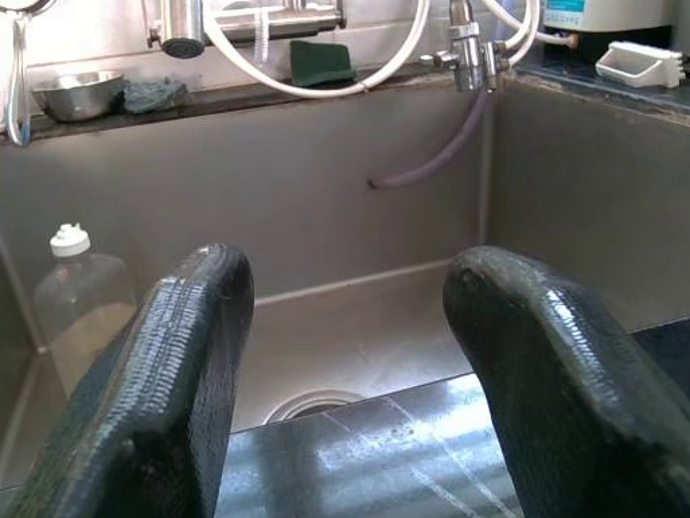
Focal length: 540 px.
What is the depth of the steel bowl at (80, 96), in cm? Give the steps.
Actual size ≈ 7.1 cm
Edge pixels: (38, 103), (122, 91)
Size in the image = √((122 - 38)² + (103 - 91)²) = 85 px
Depth = focal length · actual size / size in the image = 540 · 7.1 / 85 = 45.1 cm
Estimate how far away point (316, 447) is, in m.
0.107
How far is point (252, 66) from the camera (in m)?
0.483
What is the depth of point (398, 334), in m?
0.546
